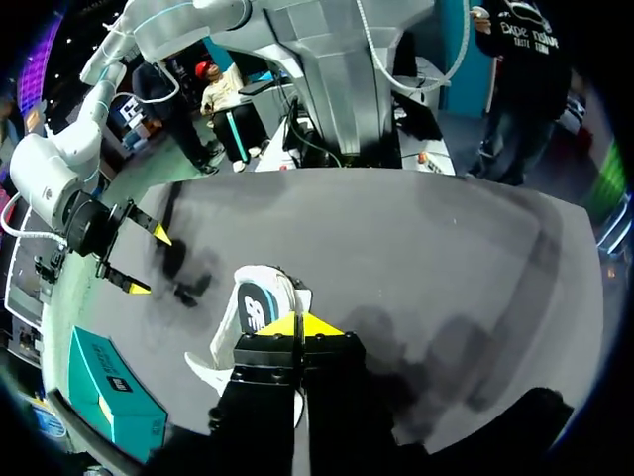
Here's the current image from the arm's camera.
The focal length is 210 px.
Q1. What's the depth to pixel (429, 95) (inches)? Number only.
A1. 30.0

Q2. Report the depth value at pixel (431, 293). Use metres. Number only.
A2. 0.271

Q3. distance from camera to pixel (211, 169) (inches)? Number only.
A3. 79.8

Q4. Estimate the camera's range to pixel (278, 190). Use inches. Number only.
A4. 18.1

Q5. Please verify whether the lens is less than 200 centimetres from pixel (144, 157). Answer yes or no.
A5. No

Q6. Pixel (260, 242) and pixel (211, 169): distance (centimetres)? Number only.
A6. 203.4

